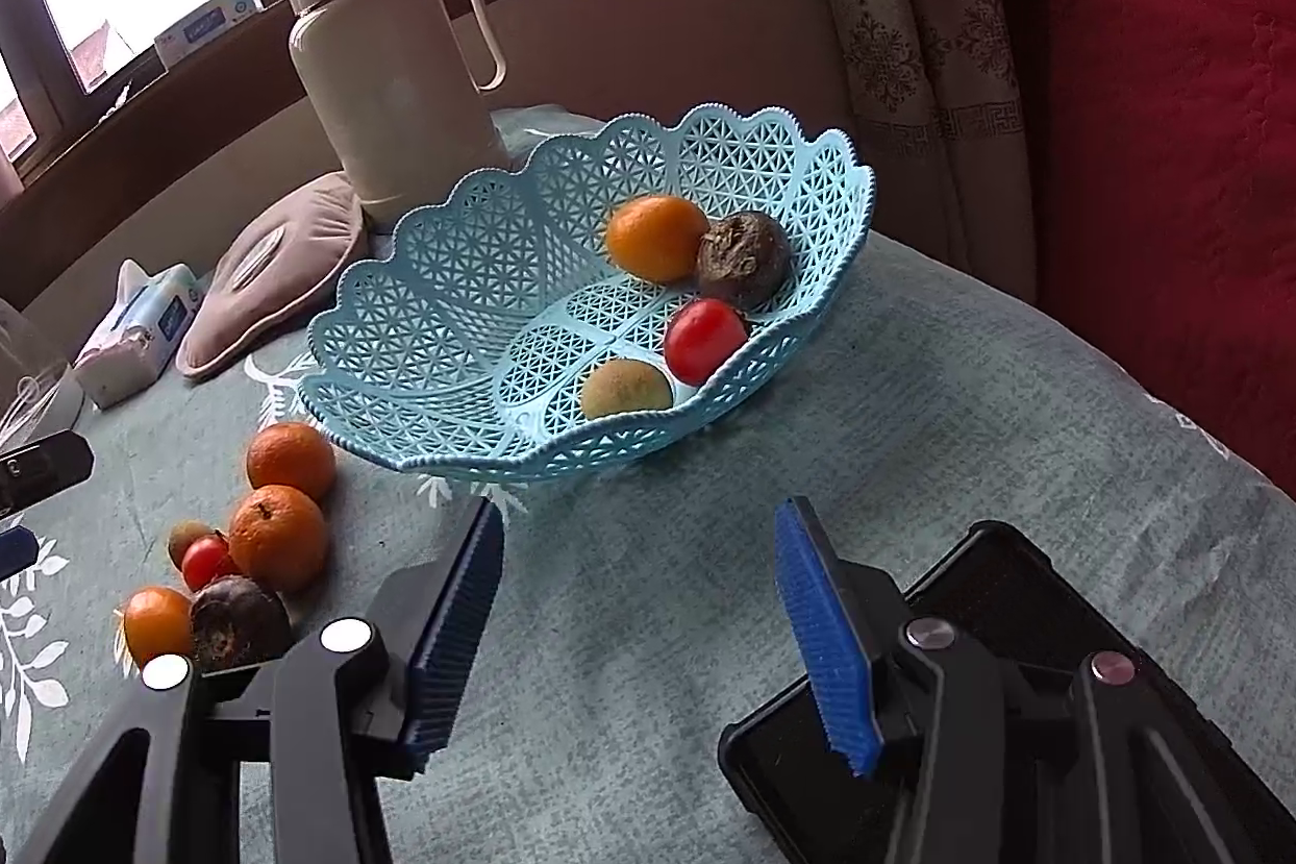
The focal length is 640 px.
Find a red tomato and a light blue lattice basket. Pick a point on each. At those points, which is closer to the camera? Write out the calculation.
Red tomato: at (705, 329), depth: about 20.8 cm
Light blue lattice basket: at (457, 348), depth: about 27.6 cm
Comparison: 20.8 < 27.6
Closer: red tomato
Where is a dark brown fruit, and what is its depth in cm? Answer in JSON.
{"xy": [741, 253], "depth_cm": 23.1}
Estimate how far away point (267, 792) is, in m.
0.137
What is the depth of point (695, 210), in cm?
26.2
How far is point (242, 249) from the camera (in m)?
0.434
